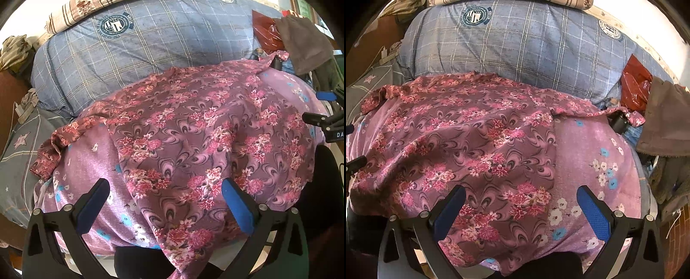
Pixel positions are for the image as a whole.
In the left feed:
| depth at pixel <188, 45> | 42.6 cm |
| real distance pixel <218, 119> to the loose sleeve located at <53, 150> | 44.9 cm |
| closest between pixel <240, 214> and the loose sleeve located at <53, 150> | pixel <240, 214> |
| range pixel <193, 108> to pixel <231, 133> | 11.1 cm |
| camera-to-pixel <119, 103> distance | 38.4 cm |
| distance pixel <188, 45> to pixel <121, 181> | 53.3 cm |
| straight-line distance pixel <240, 214> to pixel <119, 103> | 41.0 cm |
